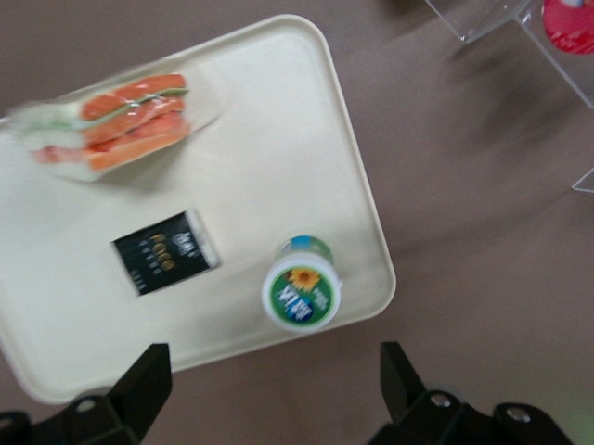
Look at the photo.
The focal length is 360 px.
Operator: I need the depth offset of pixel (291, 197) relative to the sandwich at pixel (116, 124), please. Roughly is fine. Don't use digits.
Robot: Three inches.
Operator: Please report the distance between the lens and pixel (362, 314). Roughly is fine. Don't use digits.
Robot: Thirteen inches.
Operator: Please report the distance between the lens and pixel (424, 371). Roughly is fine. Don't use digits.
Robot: Fourteen inches.
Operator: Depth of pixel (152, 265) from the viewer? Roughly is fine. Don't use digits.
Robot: Twelve inches.
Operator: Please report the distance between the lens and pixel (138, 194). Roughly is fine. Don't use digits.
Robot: Thirteen inches.
